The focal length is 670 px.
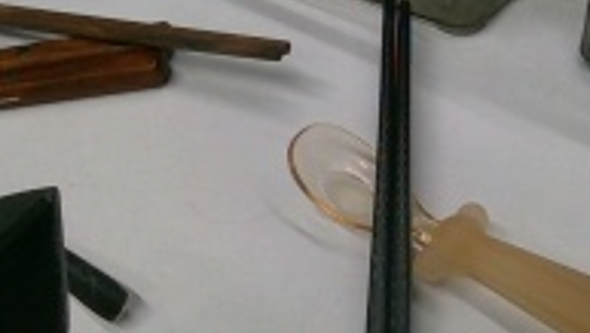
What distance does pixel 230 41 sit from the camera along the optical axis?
23.8 cm

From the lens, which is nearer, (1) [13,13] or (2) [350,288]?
(2) [350,288]

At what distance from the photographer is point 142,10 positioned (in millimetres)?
297

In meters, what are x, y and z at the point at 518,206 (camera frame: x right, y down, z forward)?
(0.063, 0.011, 0.187)

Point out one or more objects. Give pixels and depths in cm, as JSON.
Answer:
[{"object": "translucent amber spoon", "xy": [542, 285], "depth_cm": 15.7}]

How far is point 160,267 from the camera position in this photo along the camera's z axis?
7.58 inches

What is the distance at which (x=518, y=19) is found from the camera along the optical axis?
24.6 cm

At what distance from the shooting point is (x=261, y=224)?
197 mm

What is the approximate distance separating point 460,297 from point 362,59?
0.347 ft

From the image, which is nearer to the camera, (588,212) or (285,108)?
(588,212)

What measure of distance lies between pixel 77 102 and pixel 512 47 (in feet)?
0.534

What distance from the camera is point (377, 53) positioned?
0.802 ft

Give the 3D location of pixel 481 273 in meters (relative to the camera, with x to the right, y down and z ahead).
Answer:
(0.046, 0.027, 0.165)

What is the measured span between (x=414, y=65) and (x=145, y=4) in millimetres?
131

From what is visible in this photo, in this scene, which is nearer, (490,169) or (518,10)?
(490,169)

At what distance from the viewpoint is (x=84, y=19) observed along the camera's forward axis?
0.270 metres

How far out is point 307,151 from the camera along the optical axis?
0.704 feet

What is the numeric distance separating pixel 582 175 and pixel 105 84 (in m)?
0.170
